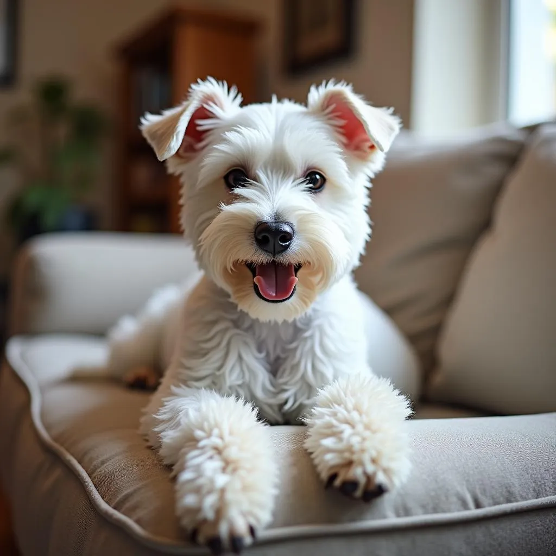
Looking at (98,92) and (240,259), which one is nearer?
(240,259)

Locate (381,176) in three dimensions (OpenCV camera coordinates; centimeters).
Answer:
(30, -30, 183)

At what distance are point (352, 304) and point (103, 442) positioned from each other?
0.52 metres

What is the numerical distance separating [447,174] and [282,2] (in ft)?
7.38

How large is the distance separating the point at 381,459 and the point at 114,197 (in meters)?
4.41

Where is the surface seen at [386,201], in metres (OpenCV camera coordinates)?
(0.31, -0.22, 1.76)

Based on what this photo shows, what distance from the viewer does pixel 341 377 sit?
1.07 m

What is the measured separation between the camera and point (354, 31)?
2.97m

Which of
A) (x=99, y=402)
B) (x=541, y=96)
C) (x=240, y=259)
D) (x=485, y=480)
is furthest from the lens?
(x=541, y=96)

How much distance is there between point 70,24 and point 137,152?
1.20 meters

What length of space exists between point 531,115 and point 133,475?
236 centimetres

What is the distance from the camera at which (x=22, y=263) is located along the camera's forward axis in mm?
2162

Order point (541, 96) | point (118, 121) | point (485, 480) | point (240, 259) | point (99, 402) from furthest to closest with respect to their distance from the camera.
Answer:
point (118, 121) > point (541, 96) > point (99, 402) > point (240, 259) > point (485, 480)

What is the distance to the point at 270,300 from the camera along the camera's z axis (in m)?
1.03

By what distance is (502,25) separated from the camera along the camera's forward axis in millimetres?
2654

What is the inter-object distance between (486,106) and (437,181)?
128 centimetres

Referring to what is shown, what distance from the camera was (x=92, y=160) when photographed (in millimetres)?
4312

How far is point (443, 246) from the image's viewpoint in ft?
5.36

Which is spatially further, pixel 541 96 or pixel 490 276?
pixel 541 96

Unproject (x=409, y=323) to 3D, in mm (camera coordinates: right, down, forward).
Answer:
(346, 121, 1645)

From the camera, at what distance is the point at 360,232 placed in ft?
3.77

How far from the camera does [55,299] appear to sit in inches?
81.3

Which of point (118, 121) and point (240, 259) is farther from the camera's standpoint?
point (118, 121)
